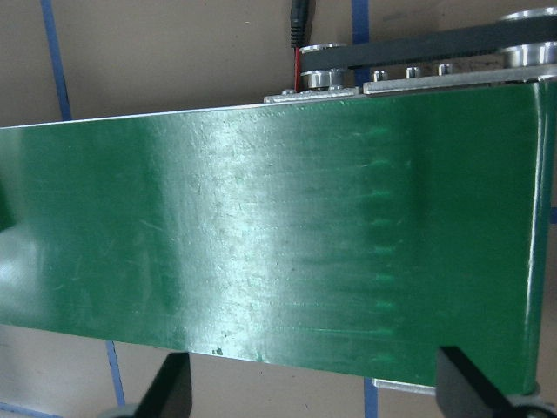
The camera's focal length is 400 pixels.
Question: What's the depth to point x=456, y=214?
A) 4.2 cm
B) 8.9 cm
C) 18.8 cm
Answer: C

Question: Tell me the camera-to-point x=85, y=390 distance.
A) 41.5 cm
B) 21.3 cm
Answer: A

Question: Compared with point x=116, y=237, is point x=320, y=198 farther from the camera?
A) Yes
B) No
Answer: B

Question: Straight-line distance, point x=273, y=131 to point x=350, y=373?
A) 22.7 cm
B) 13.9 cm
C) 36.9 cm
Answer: B

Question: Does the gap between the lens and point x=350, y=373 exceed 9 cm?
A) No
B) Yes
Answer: B

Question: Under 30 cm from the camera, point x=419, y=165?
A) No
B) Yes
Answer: B

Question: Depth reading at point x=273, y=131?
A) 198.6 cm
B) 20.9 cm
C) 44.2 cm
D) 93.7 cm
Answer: B

